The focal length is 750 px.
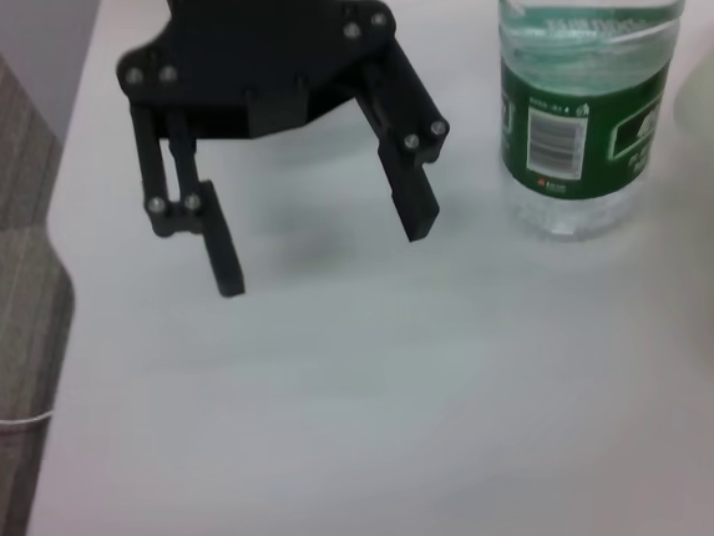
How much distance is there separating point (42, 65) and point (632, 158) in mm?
676

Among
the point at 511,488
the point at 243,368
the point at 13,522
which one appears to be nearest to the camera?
the point at 511,488

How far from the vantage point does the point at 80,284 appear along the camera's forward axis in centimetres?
34.9

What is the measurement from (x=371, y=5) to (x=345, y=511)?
17.2cm

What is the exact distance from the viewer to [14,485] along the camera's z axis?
1.167 m

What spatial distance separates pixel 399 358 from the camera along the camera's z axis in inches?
11.80

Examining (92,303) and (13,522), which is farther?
(13,522)

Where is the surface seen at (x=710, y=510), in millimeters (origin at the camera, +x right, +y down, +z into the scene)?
(116, 80, 249)

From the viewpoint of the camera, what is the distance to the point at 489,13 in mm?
419

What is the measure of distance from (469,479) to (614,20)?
16.0 centimetres

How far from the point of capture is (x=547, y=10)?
0.241 meters

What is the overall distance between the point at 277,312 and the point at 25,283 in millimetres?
1229

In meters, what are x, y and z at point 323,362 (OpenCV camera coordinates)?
(-0.014, 0.038, 0.304)

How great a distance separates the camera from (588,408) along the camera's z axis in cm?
27.6

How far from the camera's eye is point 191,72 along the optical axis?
23.5cm

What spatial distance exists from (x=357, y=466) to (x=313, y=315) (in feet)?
0.230

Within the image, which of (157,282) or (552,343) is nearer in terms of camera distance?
(552,343)

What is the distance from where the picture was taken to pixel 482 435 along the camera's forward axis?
0.276m

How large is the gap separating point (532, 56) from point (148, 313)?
7.55 inches

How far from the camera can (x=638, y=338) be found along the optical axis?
0.289m

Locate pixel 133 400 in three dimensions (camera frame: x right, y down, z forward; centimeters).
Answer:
(-9.0, 5.4, 30.7)

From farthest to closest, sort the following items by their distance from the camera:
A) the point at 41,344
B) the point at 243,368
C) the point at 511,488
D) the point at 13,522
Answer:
the point at 41,344, the point at 13,522, the point at 243,368, the point at 511,488

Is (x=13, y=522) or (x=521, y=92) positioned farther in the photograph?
(x=13, y=522)
